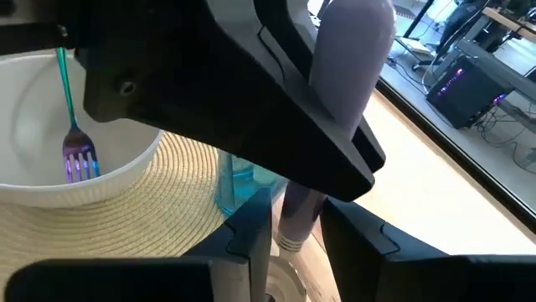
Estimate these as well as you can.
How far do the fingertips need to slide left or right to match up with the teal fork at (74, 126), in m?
Left 0.194 m

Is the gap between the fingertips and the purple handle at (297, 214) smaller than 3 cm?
Yes

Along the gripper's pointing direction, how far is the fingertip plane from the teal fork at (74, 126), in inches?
5.7 in

